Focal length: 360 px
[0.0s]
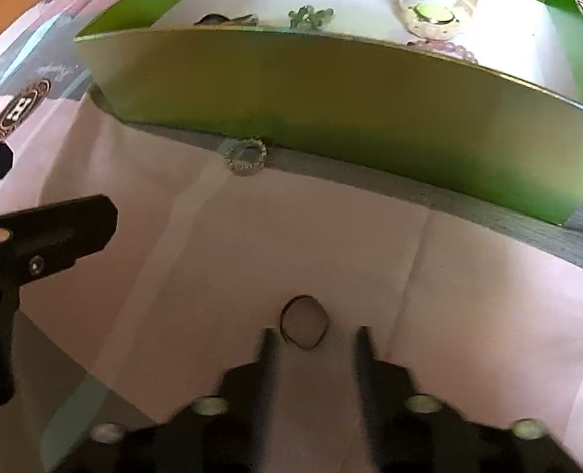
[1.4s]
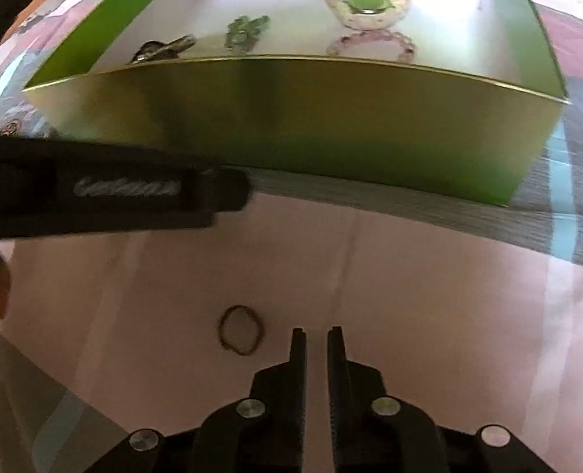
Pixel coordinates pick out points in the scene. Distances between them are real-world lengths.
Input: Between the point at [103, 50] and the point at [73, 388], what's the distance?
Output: They're about 22.7 centimetres apart.
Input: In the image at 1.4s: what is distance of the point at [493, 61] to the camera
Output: It's 18.9 centimetres away.
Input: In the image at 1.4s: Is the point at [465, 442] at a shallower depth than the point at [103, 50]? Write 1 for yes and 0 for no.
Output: 1
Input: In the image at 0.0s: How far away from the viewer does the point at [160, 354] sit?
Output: Approximately 14.0 centimetres.
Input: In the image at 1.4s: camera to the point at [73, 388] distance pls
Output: About 14.7 centimetres.
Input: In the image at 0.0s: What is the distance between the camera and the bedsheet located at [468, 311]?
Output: Depth: 13.2 centimetres.
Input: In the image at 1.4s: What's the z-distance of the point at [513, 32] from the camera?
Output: Looks like 14.2 centimetres.
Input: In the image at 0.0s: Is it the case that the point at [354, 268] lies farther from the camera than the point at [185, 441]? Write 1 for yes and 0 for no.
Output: 1
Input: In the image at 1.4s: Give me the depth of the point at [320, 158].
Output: Close to 15.9 centimetres.
